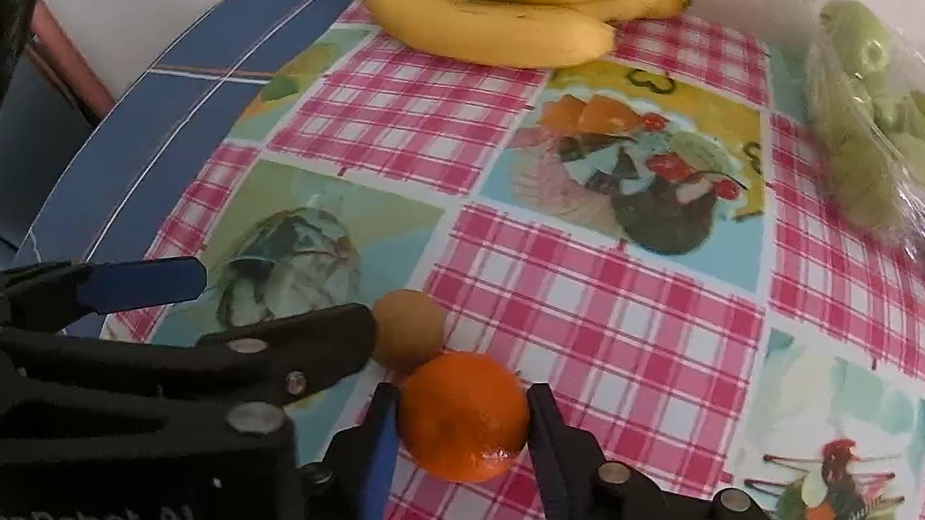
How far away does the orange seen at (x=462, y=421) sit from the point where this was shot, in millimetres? about 100 millimetres
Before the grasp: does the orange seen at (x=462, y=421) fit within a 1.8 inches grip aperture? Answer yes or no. yes
